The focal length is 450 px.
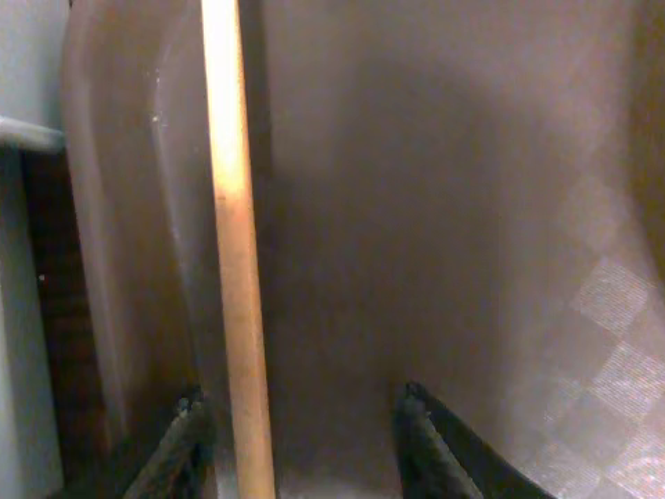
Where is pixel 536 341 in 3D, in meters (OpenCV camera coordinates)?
(0.042, 0.019, 0.096)

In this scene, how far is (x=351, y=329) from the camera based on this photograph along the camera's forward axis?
0.100 m

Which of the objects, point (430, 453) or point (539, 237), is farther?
point (539, 237)

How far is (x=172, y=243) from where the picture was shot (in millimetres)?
100

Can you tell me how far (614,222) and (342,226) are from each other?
55mm

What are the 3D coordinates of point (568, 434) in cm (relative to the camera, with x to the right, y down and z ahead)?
(4.8, 3.8, 9.5)

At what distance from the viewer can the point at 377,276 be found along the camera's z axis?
0.100m

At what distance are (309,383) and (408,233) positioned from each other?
0.040m

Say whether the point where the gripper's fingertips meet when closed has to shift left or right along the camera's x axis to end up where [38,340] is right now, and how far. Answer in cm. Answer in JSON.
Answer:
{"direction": "left", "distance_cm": 5.0}

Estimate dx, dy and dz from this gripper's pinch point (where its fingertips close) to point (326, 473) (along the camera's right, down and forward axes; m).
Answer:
(0.007, 0.016, 0.004)

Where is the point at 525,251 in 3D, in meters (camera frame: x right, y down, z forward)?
(0.040, 0.000, 0.097)

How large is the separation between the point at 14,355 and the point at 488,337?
93 mm

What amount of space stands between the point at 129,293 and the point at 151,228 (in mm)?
15

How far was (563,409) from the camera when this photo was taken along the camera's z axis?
0.313 ft

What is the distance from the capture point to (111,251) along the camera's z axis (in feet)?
0.293

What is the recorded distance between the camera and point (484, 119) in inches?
3.87

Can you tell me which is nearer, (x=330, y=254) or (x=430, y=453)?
(x=430, y=453)

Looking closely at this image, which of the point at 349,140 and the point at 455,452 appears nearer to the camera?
the point at 455,452

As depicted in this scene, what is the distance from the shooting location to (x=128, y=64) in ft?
0.316

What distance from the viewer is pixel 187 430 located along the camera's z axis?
77 millimetres

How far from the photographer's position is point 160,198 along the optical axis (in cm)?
10.0

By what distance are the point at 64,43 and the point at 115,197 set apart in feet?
0.113

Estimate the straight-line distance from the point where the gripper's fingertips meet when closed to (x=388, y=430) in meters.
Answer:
0.022

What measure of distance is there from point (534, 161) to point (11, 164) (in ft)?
0.349
